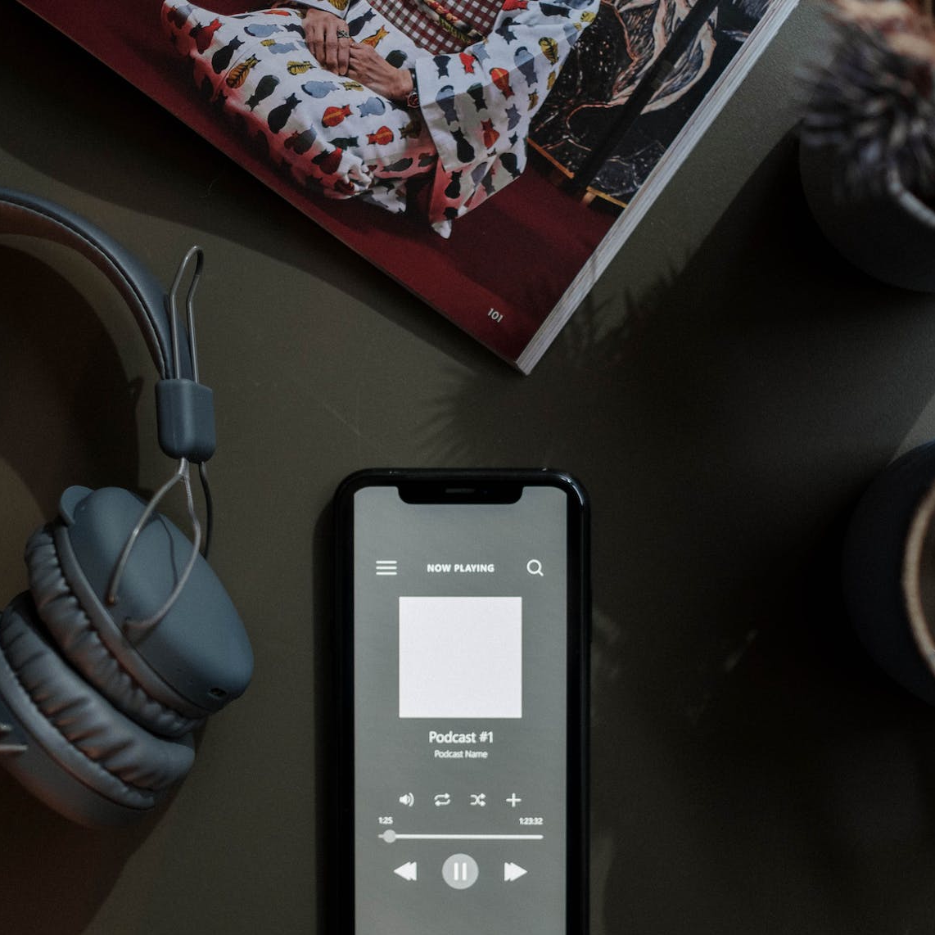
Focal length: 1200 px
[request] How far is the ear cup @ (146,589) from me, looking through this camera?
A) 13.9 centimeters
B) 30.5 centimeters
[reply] B
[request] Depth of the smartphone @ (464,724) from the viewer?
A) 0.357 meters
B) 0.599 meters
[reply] A
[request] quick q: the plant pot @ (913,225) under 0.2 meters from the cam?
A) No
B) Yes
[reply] A
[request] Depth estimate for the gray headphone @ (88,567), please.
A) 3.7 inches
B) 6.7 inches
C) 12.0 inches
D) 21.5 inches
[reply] C
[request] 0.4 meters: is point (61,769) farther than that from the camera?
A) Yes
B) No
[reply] B
